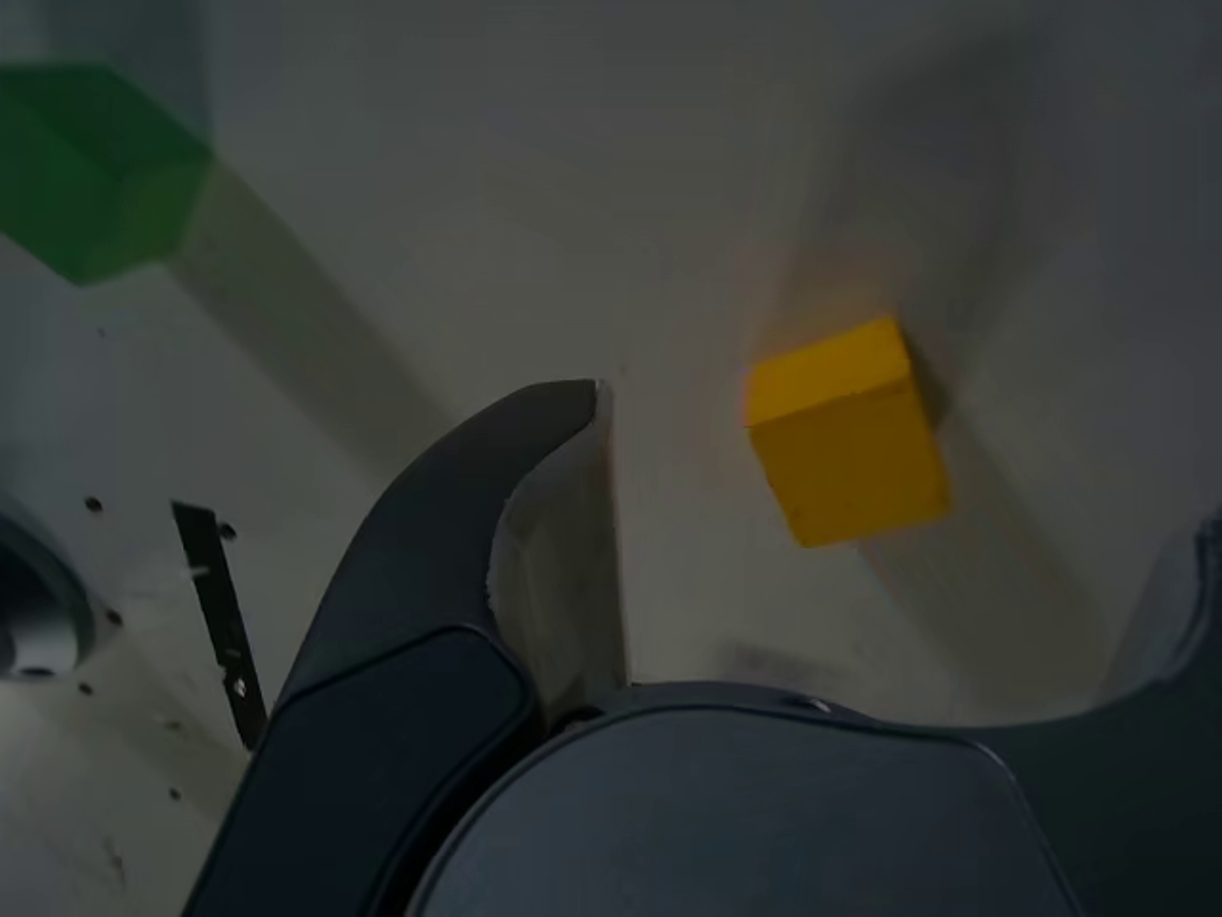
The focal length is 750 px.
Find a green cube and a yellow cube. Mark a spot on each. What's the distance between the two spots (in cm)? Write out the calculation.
Green cube: pixel (96, 170), depth ≈ 19.3 cm
Yellow cube: pixel (844, 430), depth ≈ 17.7 cm
Gap across the image ≈ 20.2 cm
Depth gap = 19.3 - 17.7 = 1.6 cm
Total distance = √(gap across the image² + depth gap²) = √(20.2² + 1.6²) = 20.3 cm
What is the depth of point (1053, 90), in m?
0.167
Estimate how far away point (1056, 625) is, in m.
0.235
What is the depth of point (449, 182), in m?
0.210
